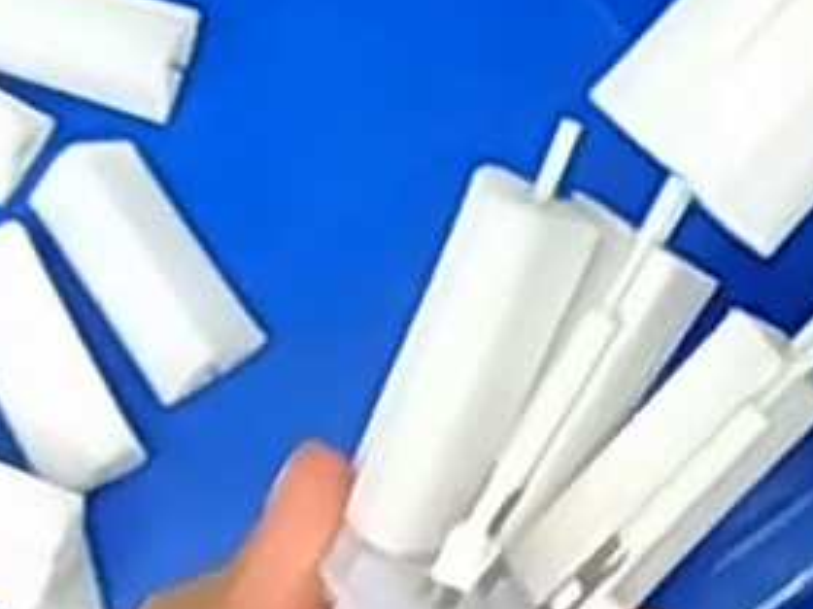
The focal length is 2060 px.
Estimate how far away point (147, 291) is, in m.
0.355
